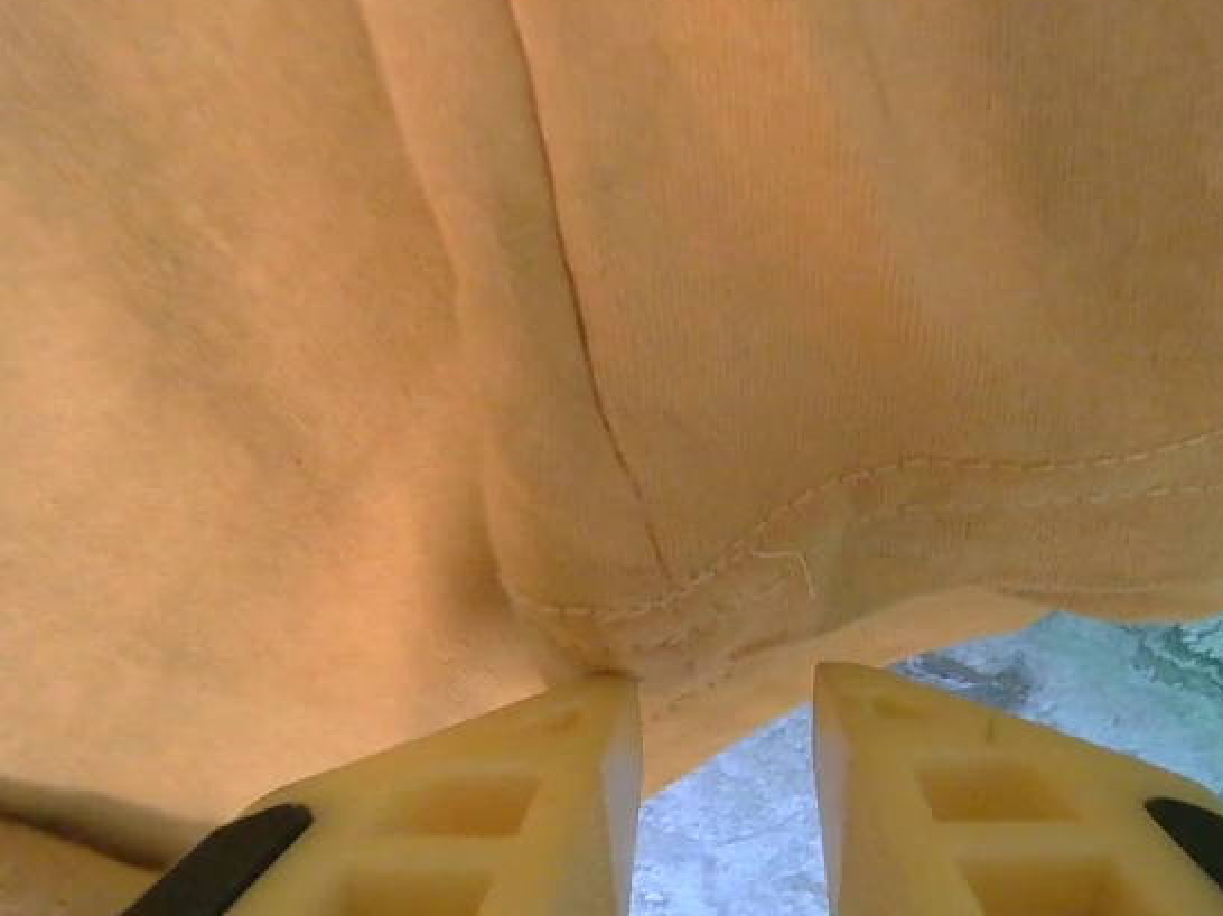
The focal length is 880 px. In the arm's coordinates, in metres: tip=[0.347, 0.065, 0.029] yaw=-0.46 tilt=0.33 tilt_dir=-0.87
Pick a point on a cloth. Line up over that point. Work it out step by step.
Cloth: pixel (695, 267)
Spot straight below the gripper: (718, 682)
Error right in the image ≈ -0.001 m
Error up in the image ≈ 0.049 m
Image right, in the arm's axes = (cos(yaw), sin(yaw)) = (cos(-0.46), sin(-0.46)) = (0.896, -0.444)
Image up, in the arm's axes = (-sin(yaw), cos(yaw)) = (0.444, 0.896)
Move = error right * image right + error up * image up = -0.001 * (0.896, -0.444) + 0.049 * (0.444, 0.896) = (0.021, 0.044) m
Goal = tip + move = (0.347, 0.065) + (0.021, 0.044) = (0.368, 0.109) m
Length of the move = sqrt(0.021^2 + 0.044^2) = 0.049 m
Lined up before the move (within 0.02 m)? 0.049 >= 0.02, so no
